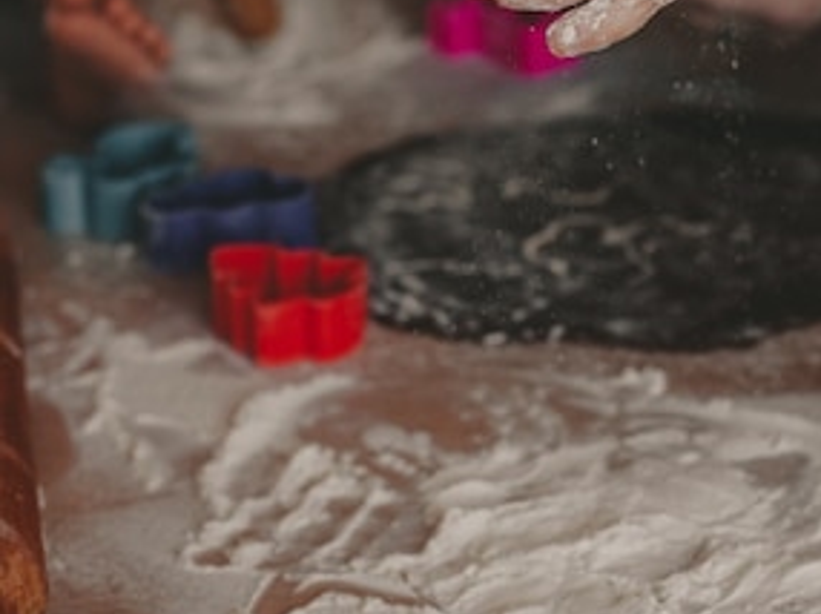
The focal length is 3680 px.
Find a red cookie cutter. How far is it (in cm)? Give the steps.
Location: (288, 302)
Edges: (210, 285), (366, 317)
Size in the image = √((366 - 210)² + (317 - 285)²) = 159 px
True size ≈ 6.0 cm
Depth = focal length × true size / size in the image = 3680 × 6.0 / 159 = 138.9 cm
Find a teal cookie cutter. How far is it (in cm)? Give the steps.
Location: (116, 179)
Edges: (47, 222), (190, 130)
Size in the image = √((190 - 47)² + (222 - 130)²) = 170 px
True size ≈ 6.9 cm
Depth = focal length × true size / size in the image = 3680 × 6.9 / 170 = 149.4 cm
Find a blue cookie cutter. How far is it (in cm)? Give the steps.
Location: (225, 216)
Edges: (142, 230), (314, 202)
Size in the image = √((314 - 142)² + (230 - 202)²) = 174 px
True size ≈ 7.0 cm
Depth = focal length × true size / size in the image = 3680 × 7.0 / 174 = 148.0 cm
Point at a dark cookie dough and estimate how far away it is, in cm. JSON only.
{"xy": [661, 225], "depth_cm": 147.7}
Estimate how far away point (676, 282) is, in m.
1.439
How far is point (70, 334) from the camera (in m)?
1.411
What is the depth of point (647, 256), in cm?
145.6
